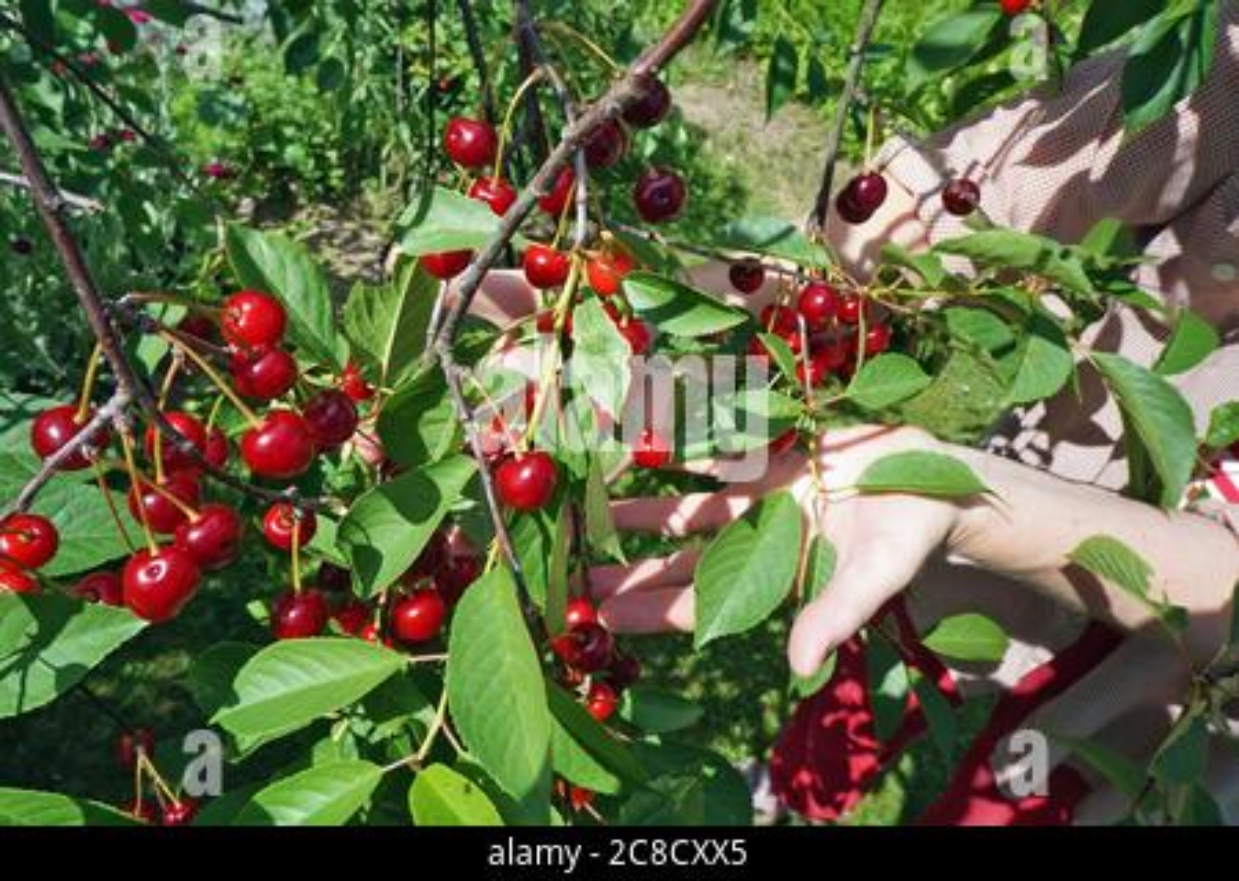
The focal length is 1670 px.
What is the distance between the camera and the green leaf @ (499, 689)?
42.8 centimetres.
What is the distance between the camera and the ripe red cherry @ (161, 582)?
44.0 centimetres.
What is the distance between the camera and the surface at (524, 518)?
47.3 centimetres.
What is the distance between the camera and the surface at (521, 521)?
47.3 centimetres.
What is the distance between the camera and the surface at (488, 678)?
43.2 centimetres.
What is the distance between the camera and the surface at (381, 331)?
48.9 centimetres.
